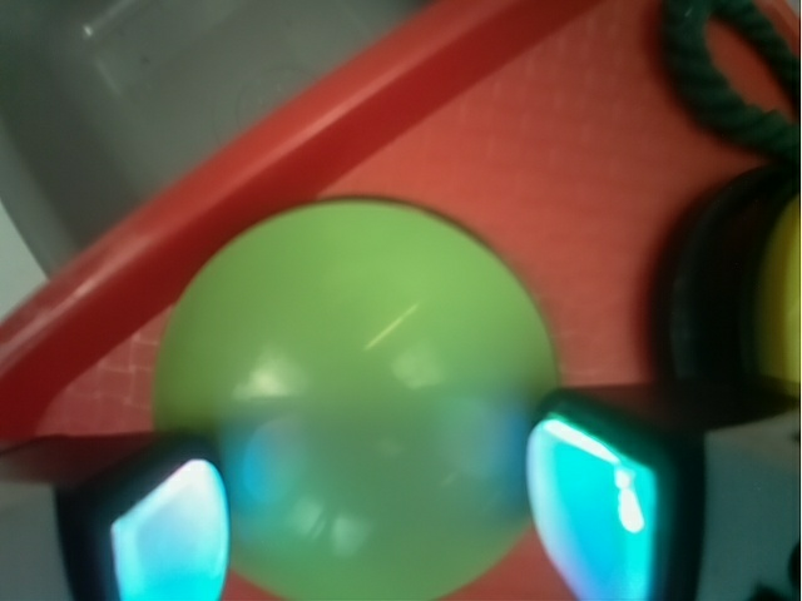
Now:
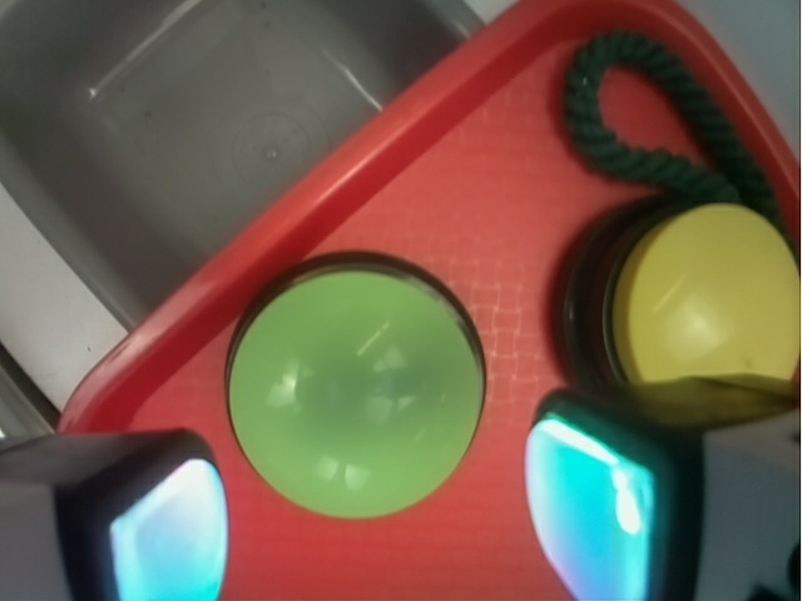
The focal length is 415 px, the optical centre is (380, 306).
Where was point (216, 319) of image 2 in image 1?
[169, 280]
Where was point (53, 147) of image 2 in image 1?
[26, 77]
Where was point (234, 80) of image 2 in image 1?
[249, 27]
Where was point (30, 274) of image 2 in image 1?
out of view
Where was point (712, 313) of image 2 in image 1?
out of view
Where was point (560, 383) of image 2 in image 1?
hidden
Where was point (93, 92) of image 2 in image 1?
[88, 30]
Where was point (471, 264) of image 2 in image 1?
[536, 236]
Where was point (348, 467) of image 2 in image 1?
[338, 521]
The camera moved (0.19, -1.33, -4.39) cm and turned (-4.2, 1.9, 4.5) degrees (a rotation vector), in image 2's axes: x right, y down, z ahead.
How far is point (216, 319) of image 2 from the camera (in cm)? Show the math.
Match in image 1: (169, 280)
Lens distortion: small
Without the rotation = (169, 280) rotated by (4.2, -1.9, -4.5) degrees = (147, 266)
Disparity in x = 147 - 216 = -69 px
Pixels from centre = 147 - 380 = -233 px
Depth = (focal length * move right - pixels from centre * move ahead) / disparity = (415 * 0.19 - (-233) * (-4.39)) / (-69) = (78.85 - 1022.87) / (-69) = -944.02 / (-69) = 13.7 cm
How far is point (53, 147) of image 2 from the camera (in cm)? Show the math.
Match in image 1: (26, 77)
Lens distortion: too large to triangulate
Estimated depth ~ 16.9 cm
